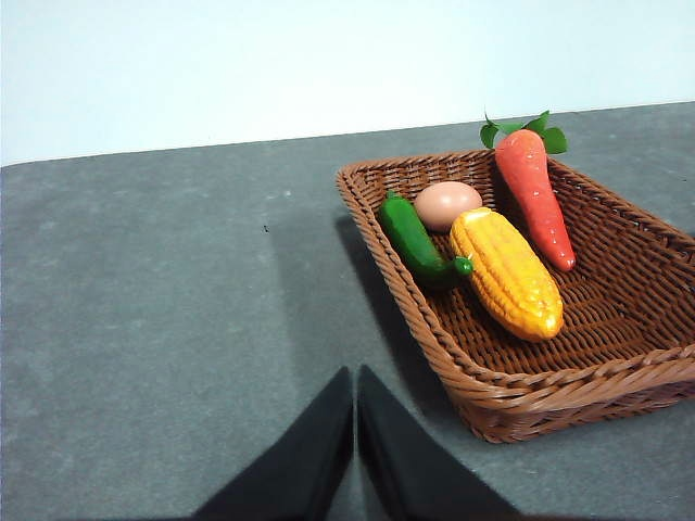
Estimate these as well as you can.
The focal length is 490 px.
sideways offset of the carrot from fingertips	143 millimetres to the right
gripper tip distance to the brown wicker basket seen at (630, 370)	149 millimetres
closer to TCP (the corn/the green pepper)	the corn
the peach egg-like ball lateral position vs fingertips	75 millimetres to the right
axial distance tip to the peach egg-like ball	299 millimetres
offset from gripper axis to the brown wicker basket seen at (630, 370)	117 millimetres to the right, 48 millimetres down
